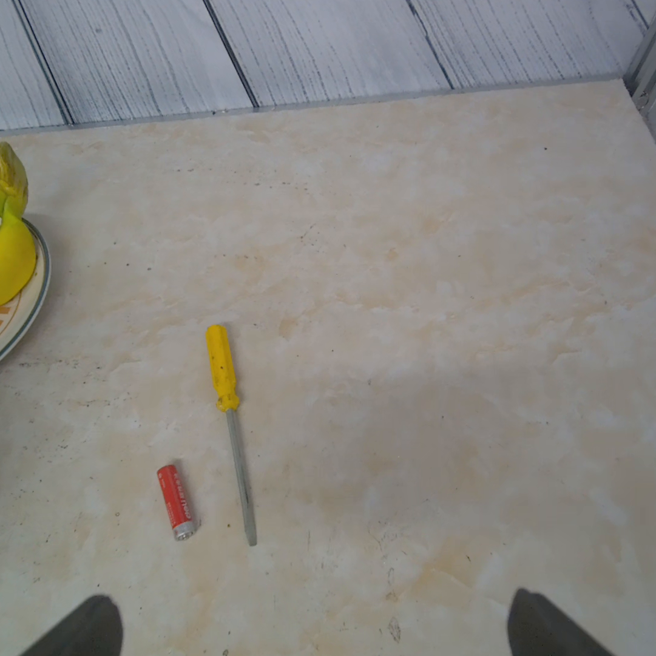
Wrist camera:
Along the tool's pointing axis, how far past the tip is the battery?
~143 millimetres.
Give me the side offset to the battery, measured from the fingertips.
Left by 96 millimetres.
Approach-axis distance from fingertips to the screwdriver, please.
~215 millimetres.
Figure out whether the screwdriver lies left or right of the hand.
Left.
